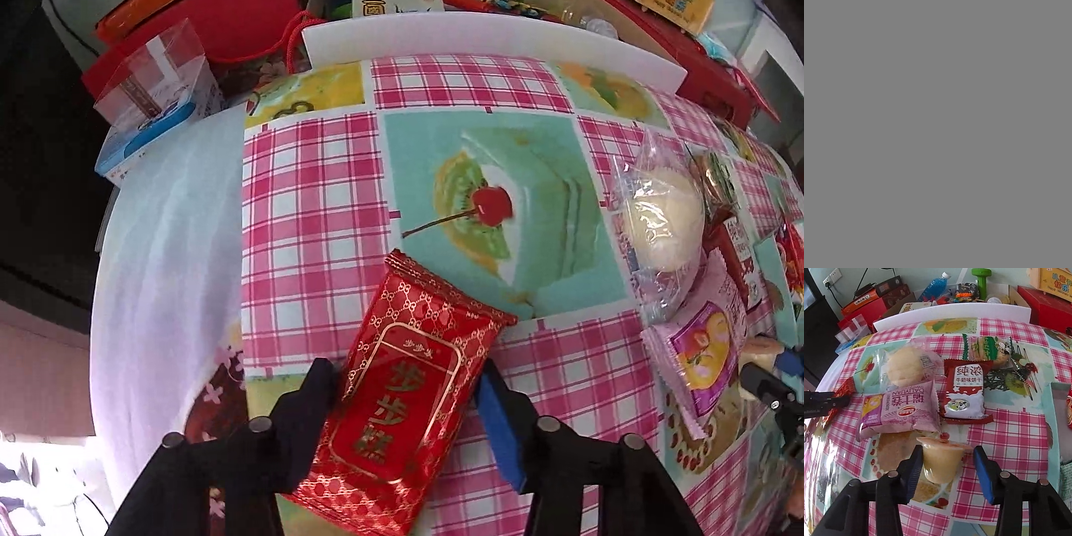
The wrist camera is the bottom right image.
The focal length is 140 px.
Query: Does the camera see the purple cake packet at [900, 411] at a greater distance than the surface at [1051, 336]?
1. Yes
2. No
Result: 2. No
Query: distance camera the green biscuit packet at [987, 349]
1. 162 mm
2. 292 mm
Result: 1. 162 mm
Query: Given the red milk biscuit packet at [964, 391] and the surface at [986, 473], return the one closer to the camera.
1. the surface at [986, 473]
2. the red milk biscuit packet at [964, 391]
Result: 1. the surface at [986, 473]
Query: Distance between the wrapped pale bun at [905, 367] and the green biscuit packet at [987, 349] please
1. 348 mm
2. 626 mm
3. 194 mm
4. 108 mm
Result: 4. 108 mm
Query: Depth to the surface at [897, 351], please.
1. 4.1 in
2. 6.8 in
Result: 2. 6.8 in
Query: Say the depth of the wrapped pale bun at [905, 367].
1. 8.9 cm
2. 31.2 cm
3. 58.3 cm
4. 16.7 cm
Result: 4. 16.7 cm
